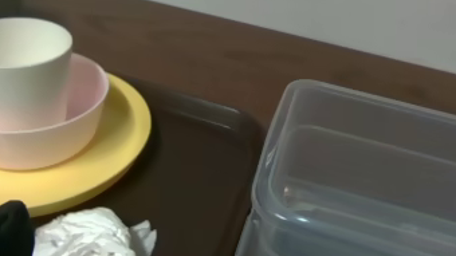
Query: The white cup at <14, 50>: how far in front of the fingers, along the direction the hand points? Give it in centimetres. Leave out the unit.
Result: 22.9
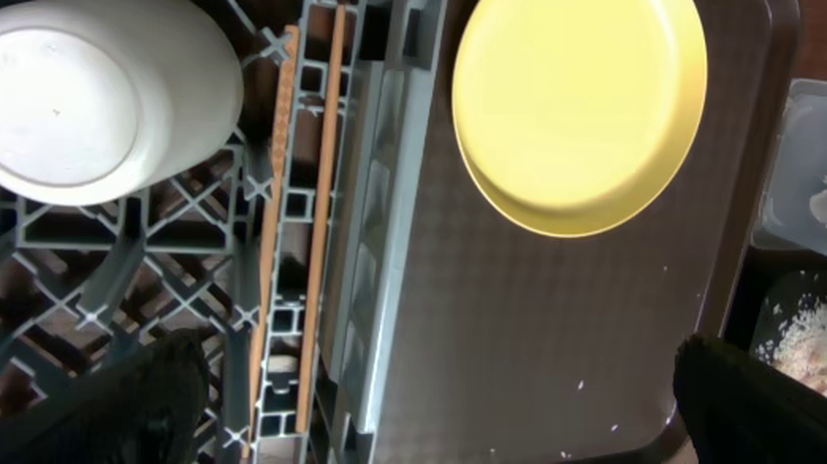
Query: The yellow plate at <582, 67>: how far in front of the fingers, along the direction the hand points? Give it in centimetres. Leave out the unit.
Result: 25.6
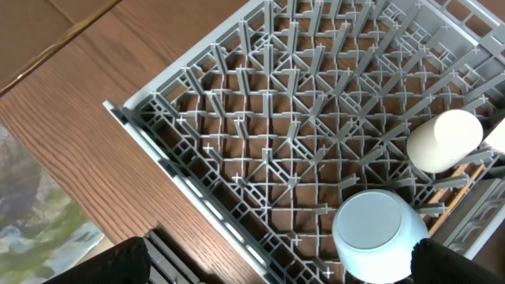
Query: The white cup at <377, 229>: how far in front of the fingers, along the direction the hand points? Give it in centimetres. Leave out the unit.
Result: 18.8
